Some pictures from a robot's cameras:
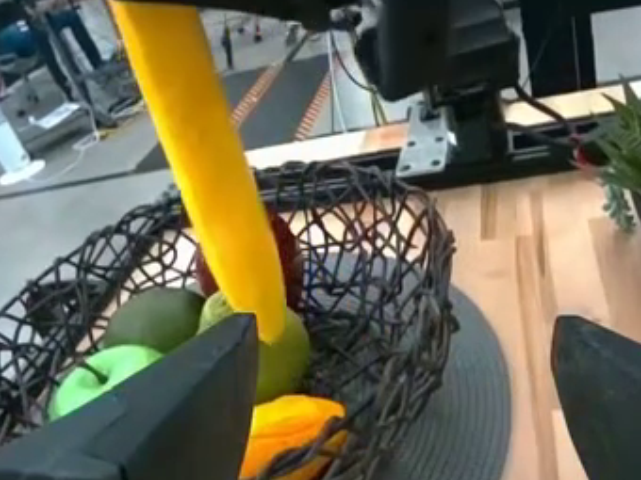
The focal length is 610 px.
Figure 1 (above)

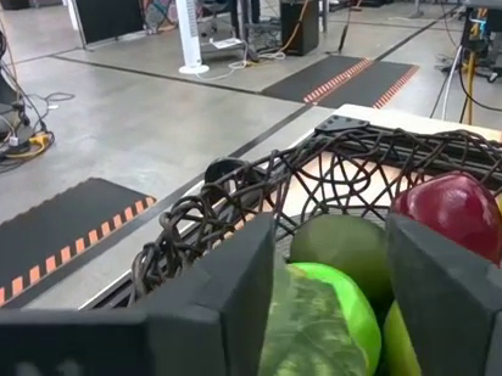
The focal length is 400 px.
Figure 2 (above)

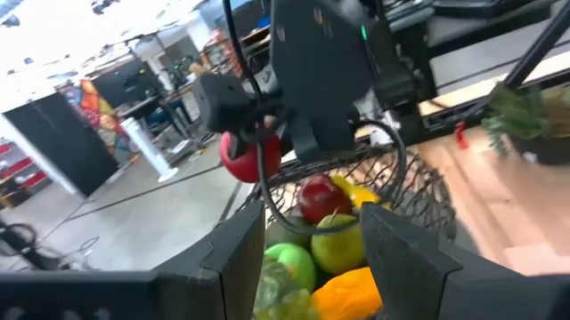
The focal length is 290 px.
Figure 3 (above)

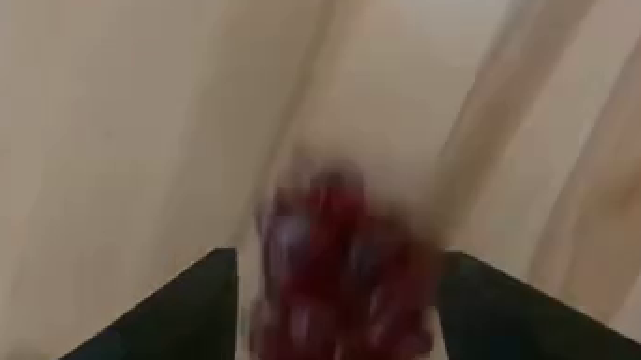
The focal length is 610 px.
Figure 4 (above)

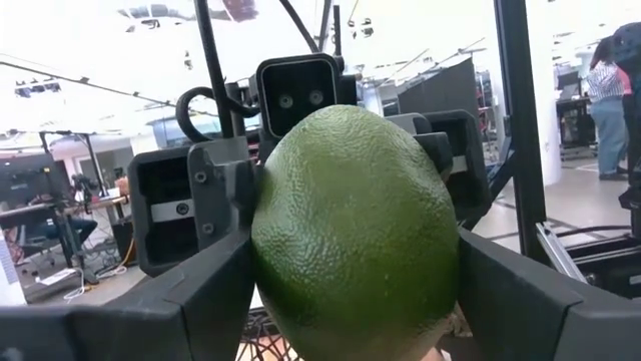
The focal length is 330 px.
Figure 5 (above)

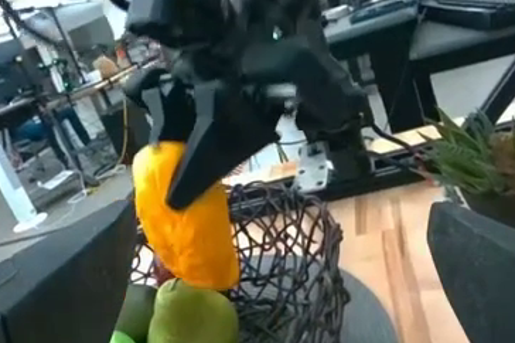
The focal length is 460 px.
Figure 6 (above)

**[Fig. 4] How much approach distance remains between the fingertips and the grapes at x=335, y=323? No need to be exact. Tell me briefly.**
2 inches.

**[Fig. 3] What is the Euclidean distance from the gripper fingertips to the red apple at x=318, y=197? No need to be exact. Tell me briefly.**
I'd put it at 13 inches.

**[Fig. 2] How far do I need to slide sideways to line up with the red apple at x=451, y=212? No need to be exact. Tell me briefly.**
It comes to 4 inches to the right.

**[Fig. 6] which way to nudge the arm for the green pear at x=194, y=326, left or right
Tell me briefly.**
I'm going with left.

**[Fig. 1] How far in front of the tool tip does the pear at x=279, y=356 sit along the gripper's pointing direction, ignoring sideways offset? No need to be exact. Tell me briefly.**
About 9 inches.

